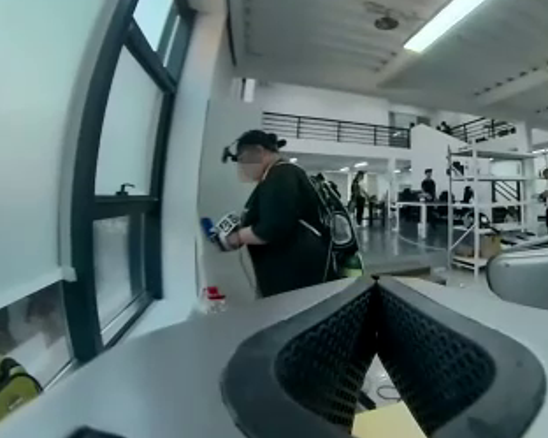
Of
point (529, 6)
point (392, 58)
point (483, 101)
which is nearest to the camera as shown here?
point (529, 6)

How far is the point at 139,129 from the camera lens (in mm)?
1599

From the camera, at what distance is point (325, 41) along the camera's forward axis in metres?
2.447

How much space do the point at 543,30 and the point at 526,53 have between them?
0.491m

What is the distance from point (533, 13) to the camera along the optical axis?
1086mm

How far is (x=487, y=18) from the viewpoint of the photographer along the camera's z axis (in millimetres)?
1394

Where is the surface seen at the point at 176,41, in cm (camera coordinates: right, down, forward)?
(-84.7, -128.6, 183.5)

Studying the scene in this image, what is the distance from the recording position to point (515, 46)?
160.6 cm

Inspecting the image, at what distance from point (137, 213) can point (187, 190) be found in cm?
37.8

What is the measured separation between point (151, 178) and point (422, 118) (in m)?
5.375

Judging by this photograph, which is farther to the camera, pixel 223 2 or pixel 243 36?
pixel 243 36

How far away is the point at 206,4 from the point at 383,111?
15.955 ft

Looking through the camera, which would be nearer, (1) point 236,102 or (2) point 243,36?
(1) point 236,102

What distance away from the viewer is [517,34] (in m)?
1.427

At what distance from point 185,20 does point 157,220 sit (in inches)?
60.15

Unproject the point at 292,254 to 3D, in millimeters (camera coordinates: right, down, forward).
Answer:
(81, 162, 1272)

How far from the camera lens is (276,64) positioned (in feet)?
9.842

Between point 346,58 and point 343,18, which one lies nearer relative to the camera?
point 343,18

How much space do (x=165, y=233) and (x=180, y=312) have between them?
1.747ft

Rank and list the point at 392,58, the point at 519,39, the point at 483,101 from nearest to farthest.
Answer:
the point at 519,39, the point at 392,58, the point at 483,101

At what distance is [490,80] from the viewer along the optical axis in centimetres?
243.5

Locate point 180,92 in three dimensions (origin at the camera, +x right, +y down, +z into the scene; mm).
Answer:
(-743, -883, 1895)

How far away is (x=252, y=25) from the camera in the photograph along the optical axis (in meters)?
2.357
